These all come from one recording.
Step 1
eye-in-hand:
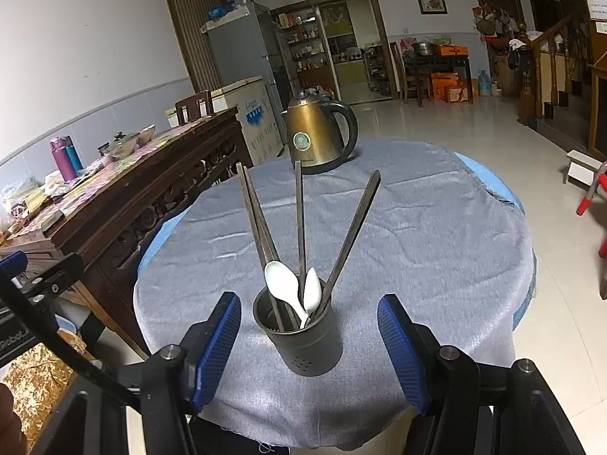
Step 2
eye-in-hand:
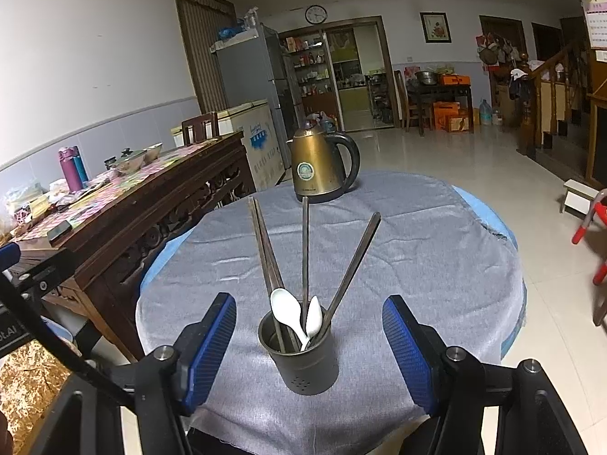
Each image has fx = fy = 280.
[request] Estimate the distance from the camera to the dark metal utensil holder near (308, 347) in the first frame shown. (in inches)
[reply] 10 in.
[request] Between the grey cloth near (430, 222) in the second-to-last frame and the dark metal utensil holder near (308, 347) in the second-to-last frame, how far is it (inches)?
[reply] 13 in.
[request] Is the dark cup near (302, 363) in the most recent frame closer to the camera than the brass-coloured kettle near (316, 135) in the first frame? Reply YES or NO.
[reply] YES.
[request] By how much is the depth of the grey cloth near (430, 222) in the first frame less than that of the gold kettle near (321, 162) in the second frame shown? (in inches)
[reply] 12 in.
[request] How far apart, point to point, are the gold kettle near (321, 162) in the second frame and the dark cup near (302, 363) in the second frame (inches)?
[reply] 23 in.
